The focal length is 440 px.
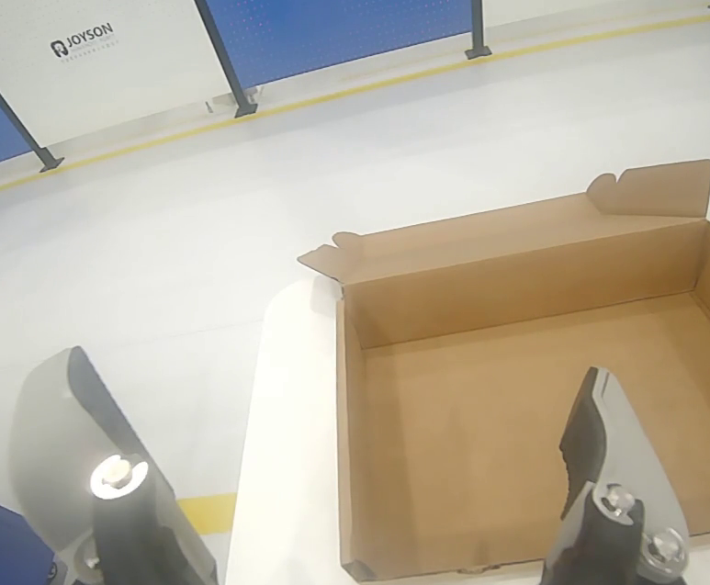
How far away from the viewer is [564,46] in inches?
104.29

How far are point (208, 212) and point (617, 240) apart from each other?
2.08 m

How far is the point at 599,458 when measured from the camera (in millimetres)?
84

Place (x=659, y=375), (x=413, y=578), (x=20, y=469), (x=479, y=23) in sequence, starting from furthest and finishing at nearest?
1. (x=479, y=23)
2. (x=659, y=375)
3. (x=413, y=578)
4. (x=20, y=469)

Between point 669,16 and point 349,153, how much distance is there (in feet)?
7.22

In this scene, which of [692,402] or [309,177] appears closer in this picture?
[692,402]

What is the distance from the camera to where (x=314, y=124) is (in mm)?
2631

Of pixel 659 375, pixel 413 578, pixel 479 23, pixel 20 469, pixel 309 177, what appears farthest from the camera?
pixel 479 23

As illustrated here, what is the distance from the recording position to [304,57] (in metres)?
2.84

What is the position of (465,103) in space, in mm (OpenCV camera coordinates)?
(578, -984, 2402)

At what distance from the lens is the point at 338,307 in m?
0.36

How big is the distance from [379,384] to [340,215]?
159.7 centimetres

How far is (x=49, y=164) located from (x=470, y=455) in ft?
12.32

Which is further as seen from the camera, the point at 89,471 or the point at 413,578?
the point at 413,578

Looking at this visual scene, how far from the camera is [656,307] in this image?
0.37 m

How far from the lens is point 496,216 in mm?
589

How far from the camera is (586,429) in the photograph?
9.4 cm

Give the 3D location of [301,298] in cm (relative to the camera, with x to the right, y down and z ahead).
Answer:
(-5.8, 0.7, 48.6)

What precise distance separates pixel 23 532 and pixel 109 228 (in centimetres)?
170.4

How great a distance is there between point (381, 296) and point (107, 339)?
1645 millimetres

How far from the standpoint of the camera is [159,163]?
108.52 inches

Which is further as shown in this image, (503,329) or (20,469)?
(503,329)

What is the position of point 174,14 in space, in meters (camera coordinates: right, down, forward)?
(-1.010, -1.548, 2.631)
